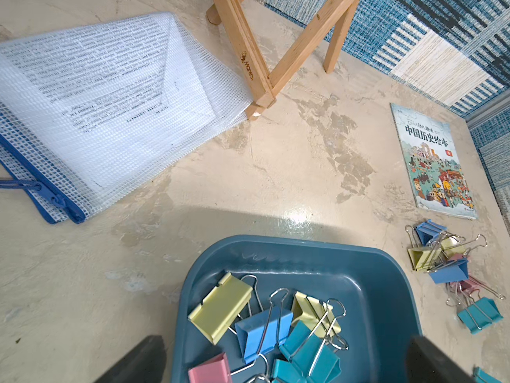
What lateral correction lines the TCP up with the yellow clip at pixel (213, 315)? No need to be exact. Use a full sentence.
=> The horizontal offset in the image from the tool tip to the yellow clip at pixel (213, 315) is 0.06m to the left.
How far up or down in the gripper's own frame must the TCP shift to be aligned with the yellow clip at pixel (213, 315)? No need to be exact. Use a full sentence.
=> In the gripper's own frame, the vertical correction needed to align with the yellow clip at pixel (213, 315) is 0.09m down.
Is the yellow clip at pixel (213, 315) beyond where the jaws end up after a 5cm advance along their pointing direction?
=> Yep
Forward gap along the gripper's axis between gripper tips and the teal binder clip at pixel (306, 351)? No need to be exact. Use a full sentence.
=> The along-axis distance from the fingertips to the teal binder clip at pixel (306, 351) works out to 0.09m.
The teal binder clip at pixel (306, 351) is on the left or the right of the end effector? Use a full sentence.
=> Relative to the gripper, the teal binder clip at pixel (306, 351) is on the right.
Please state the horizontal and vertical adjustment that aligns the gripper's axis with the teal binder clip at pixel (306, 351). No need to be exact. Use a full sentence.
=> The in-plane displacement from the gripper axis to the teal binder clip at pixel (306, 351) amounts to 0.02m to the right and 0.13m down.
